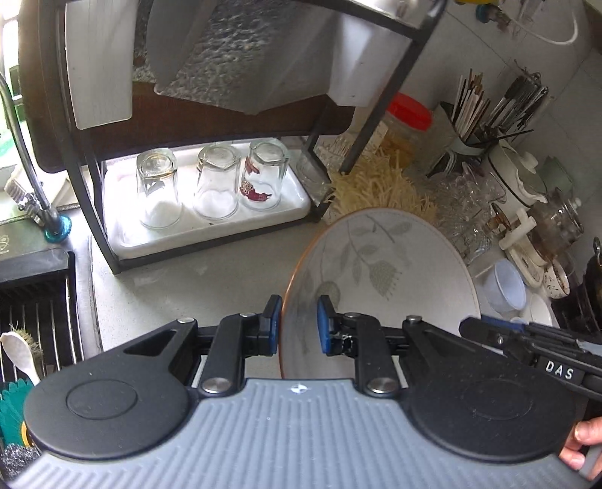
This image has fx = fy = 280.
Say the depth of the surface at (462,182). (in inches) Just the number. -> 16.3
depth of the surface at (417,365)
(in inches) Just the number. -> 2.9
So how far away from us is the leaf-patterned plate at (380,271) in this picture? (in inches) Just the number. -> 8.1
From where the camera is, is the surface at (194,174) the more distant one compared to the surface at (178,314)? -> yes
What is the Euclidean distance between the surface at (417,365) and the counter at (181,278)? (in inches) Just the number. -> 11.1
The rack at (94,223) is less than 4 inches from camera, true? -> no
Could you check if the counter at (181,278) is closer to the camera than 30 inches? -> yes
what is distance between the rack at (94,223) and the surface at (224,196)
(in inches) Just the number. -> 7.2
